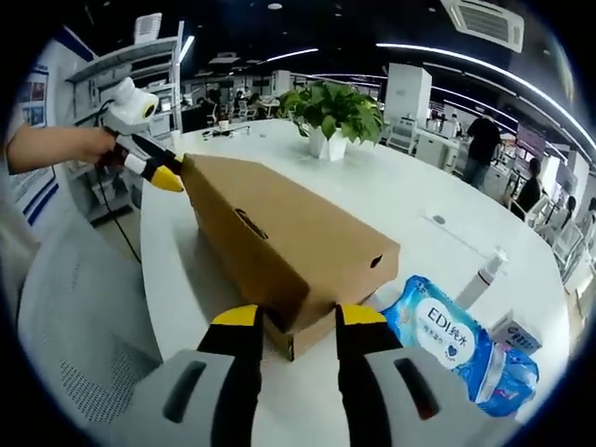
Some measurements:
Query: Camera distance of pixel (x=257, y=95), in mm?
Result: 5148 mm
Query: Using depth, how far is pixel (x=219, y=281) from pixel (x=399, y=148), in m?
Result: 3.311 m
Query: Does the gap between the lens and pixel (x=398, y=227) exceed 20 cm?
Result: yes
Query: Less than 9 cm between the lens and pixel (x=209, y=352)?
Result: yes
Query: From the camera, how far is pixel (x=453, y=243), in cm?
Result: 33.4 cm
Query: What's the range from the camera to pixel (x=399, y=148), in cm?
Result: 276.4 cm
